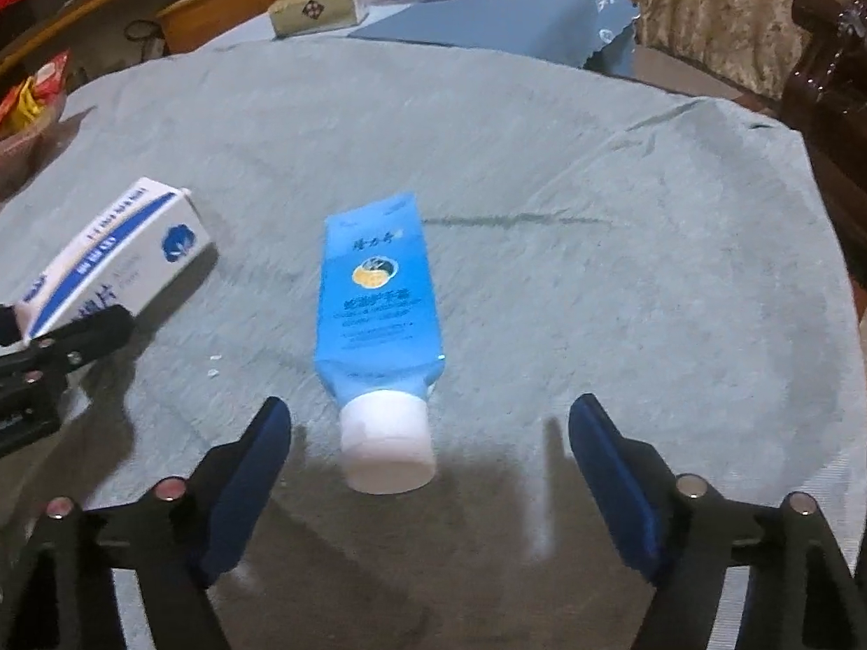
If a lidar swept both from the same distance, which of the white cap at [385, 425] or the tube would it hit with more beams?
the tube
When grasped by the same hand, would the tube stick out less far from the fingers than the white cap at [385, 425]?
no
